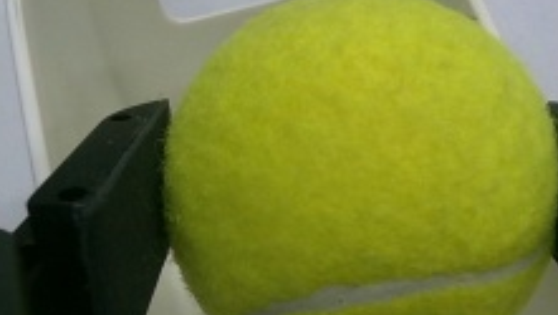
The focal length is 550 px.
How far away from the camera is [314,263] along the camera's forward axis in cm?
7.8

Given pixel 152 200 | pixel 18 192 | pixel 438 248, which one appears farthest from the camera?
pixel 18 192

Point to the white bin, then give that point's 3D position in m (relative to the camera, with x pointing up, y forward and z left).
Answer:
(89, 36), at (0.033, 0.155, 0.051)

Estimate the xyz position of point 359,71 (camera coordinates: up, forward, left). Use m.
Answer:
(0.012, 0.079, -0.012)

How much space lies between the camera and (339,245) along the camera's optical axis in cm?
7.6

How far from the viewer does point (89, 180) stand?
0.081 metres

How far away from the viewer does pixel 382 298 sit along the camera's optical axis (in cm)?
7.8

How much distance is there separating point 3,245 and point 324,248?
4.3 centimetres

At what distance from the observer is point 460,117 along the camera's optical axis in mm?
77

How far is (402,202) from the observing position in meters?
0.075

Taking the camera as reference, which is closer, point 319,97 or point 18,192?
point 319,97

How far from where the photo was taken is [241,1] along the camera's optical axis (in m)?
0.239

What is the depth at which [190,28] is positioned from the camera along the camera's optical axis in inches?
6.79

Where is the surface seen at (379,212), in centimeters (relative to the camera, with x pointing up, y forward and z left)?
(-0.8, 7.5, -1.4)

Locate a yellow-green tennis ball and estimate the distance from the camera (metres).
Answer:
[359,187], 0.075 metres

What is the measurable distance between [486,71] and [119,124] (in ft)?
0.204

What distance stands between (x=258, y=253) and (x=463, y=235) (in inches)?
1.17

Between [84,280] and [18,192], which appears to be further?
[18,192]
